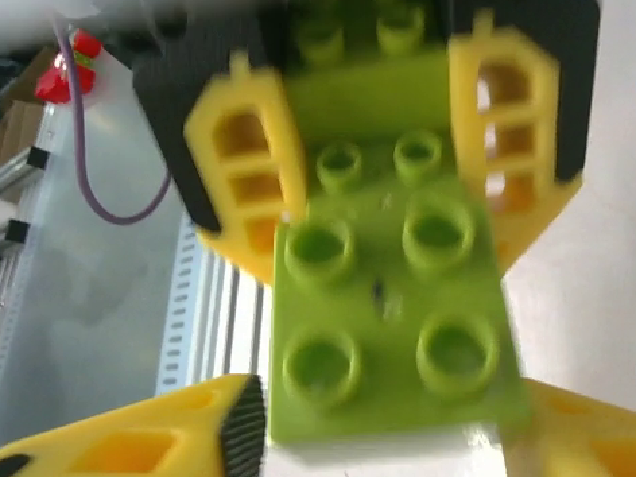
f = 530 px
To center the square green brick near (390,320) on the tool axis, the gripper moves 0.1 cm right and 2.2 cm up.
